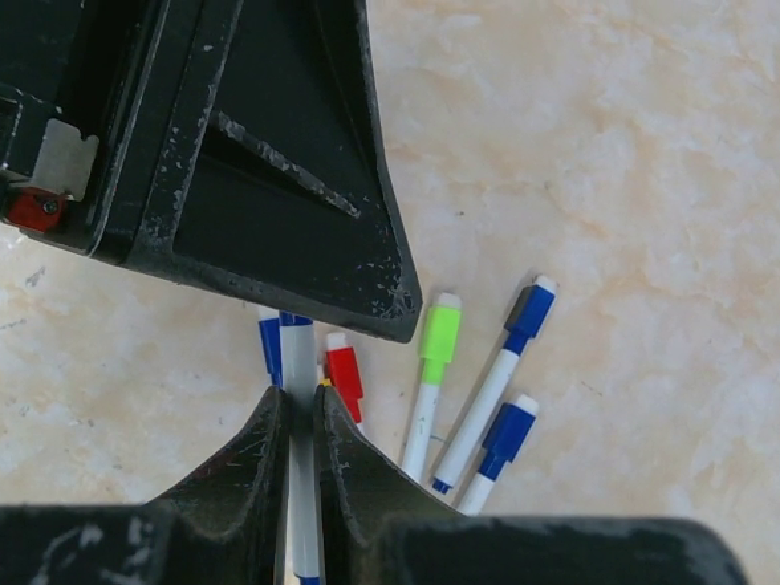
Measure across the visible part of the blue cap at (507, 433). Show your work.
Physical size ≈ 4.0 cm
Endpoints: (485, 476), (527, 396)
Size in pixels = √((527 − 485)² + (476 − 396)²) = 90 px
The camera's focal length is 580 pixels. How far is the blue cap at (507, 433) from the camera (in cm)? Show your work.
Depth = focal length × physical size ÷ size in pixels = 580 × 4.0 ÷ 90 = 25.8 cm
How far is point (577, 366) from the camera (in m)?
0.28
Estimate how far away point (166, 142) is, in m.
0.08
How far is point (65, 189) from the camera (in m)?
0.08
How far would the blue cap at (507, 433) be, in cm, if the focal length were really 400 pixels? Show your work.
Depth = focal length × physical size ÷ size in pixels = 400 × 4.0 ÷ 90 = 17.8 cm
